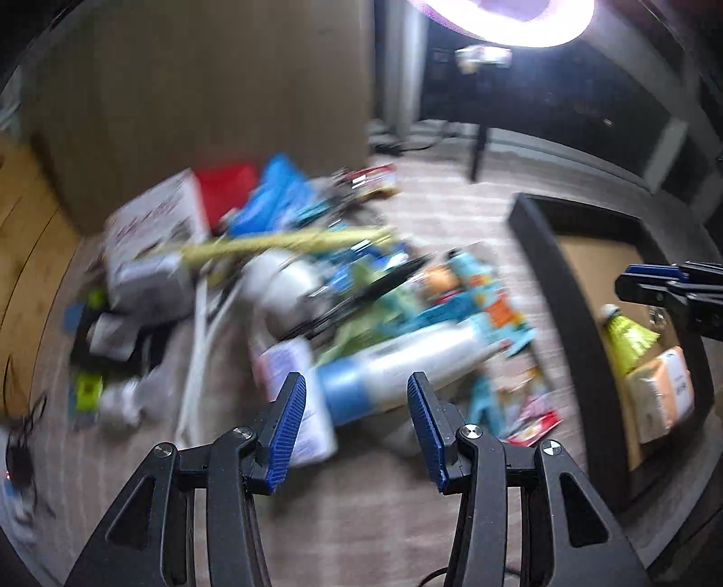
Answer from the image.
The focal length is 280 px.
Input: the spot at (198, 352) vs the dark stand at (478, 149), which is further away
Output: the dark stand at (478, 149)
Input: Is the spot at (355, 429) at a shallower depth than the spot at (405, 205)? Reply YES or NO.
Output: YES
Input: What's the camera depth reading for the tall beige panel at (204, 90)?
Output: around 21.1cm
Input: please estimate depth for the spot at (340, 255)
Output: around 23.9cm
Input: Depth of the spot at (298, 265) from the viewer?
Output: around 20.8cm
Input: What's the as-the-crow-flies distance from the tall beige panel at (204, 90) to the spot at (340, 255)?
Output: around 26.5cm
